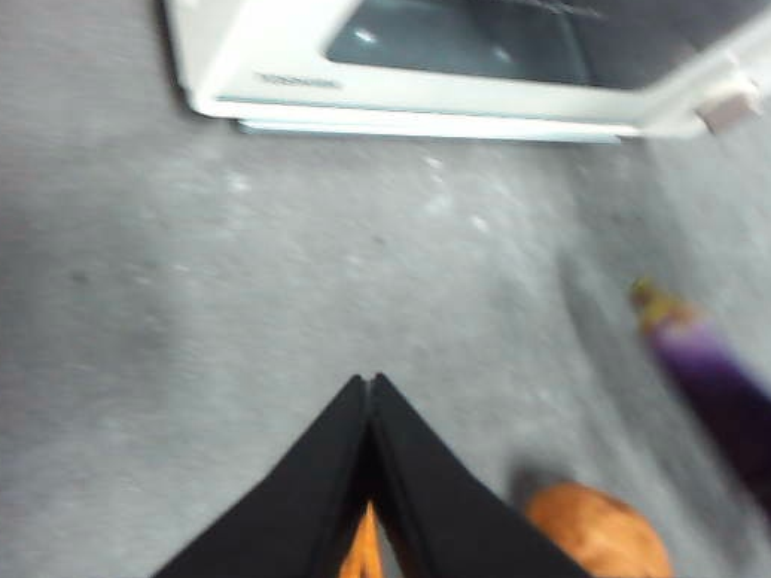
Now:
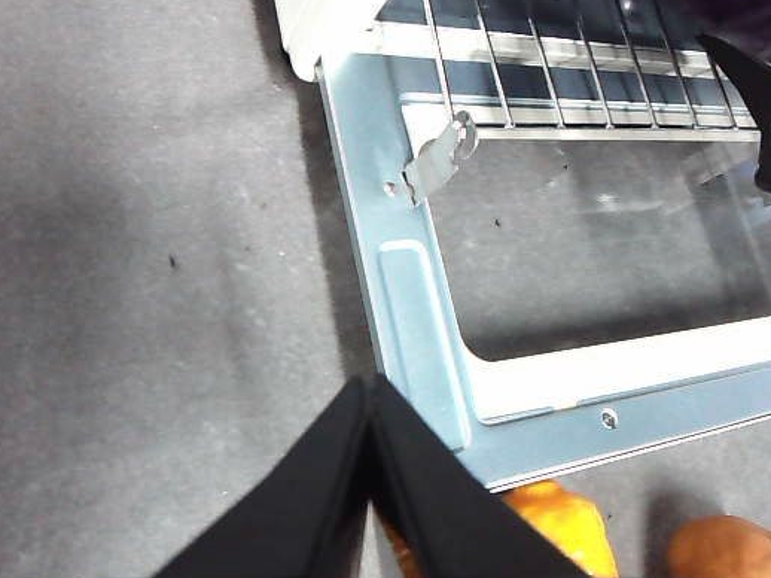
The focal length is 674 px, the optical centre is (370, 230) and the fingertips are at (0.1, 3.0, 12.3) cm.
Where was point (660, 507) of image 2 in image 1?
[517, 479]
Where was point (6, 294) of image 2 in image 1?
out of view
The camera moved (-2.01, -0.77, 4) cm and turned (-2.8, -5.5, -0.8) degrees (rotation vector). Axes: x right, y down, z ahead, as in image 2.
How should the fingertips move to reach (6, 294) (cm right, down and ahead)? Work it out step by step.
Match in image 1: out of view, so can't triangulate
Depth ≈ 22.1 cm
Right of the camera = (x - centre x) × depth / focal length = (6 - 370) × 22.1 / 674 = -11.9 cm
Down from the camera = (y - centre y) × depth / focal length = (294 - 230) × 22.1 / 674 = 2.1 cm
Offset = (right, down, depth) - fingertips = (-11.9, 2.1, 22.1) - (0.1, 3.0, 12.3) = (-12.0, -0.9, 9.8) cm
Would the fingertips close on that exact spot? no
